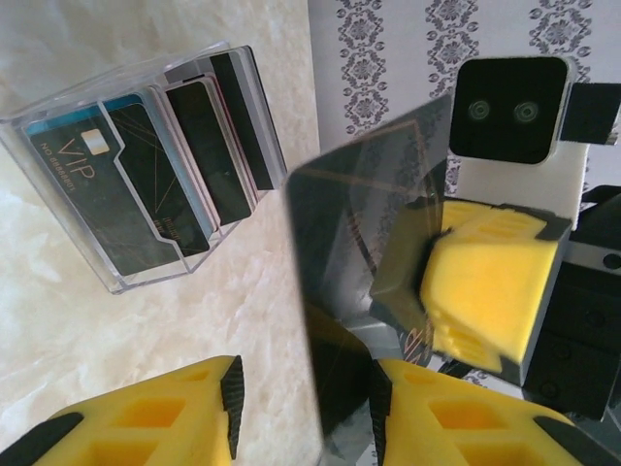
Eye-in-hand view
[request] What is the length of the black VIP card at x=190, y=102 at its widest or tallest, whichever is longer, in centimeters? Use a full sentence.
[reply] Measured end to end, the black VIP card at x=190, y=102 is approximately 8.2 cm.
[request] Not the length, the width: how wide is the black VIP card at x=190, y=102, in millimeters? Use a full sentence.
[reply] The width across the black VIP card at x=190, y=102 works out to 19 mm.
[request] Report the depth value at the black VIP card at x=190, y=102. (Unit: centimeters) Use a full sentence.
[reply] The black VIP card at x=190, y=102 appears at a camera distance of 19.6 cm.
